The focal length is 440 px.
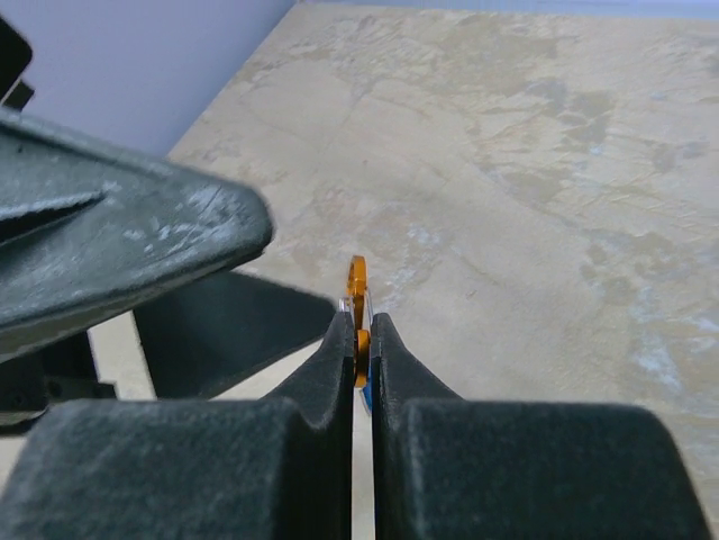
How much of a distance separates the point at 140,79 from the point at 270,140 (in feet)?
0.648

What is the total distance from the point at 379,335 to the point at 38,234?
79 millimetres

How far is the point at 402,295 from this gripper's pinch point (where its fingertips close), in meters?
0.155

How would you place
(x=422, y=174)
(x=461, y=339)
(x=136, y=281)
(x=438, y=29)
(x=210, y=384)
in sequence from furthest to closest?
(x=438, y=29), (x=422, y=174), (x=461, y=339), (x=210, y=384), (x=136, y=281)

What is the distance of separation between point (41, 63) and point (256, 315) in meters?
0.461

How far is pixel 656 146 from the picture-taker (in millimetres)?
274

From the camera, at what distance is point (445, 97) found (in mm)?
373

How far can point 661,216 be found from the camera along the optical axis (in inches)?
9.98

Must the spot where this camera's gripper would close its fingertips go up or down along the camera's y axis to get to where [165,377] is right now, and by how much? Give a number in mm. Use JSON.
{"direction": "down", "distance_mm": 23}

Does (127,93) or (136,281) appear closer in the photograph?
(136,281)

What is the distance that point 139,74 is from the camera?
1.669 ft

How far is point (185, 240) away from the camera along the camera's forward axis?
0.083m

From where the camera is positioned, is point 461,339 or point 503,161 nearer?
point 461,339

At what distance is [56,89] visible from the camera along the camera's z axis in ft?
1.509

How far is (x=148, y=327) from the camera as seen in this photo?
0.174m

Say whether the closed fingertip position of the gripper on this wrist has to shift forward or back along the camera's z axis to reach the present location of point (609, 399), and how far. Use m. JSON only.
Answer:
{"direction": "forward", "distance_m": 0.073}

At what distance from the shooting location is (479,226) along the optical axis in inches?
11.89

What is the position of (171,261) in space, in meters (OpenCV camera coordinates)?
(-0.036, -0.003, 0.082)

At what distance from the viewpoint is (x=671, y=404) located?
21.1 cm

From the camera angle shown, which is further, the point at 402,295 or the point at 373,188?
the point at 373,188

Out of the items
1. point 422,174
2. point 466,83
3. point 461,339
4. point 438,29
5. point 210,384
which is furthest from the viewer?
point 438,29

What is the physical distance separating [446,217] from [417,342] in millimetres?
94

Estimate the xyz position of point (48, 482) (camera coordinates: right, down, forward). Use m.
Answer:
(-0.023, 0.015, 0.031)

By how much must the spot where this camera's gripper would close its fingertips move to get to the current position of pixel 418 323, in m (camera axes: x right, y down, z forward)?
(0.035, 0.015, 0.139)

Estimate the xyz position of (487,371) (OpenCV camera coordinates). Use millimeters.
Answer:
(70, 56, 255)

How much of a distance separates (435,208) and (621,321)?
0.473 ft

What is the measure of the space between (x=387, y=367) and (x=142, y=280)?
0.170ft
